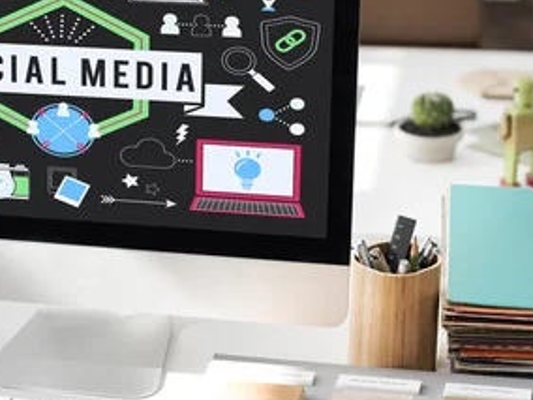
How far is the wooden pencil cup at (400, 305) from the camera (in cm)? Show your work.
Opposite edges: (435, 256), (435, 367)
True span: about 11.4 cm
Apparent span = 367 - 256 = 111 px
Focal length: about 1340 px
Distance from the camera = focal length * true span / apparent span = 1340 * 11.4 / 111 = 137.6 cm
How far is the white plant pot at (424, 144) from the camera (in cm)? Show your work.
Opposite edges: (395, 132), (462, 136)
True span: about 10.0 cm
Apparent span = sqrt((462 - 395)^2 + (136 - 132)^2) = 67 px
Distance from the camera = focal length * true span / apparent span = 1340 * 10.0 / 67 = 200.0 cm
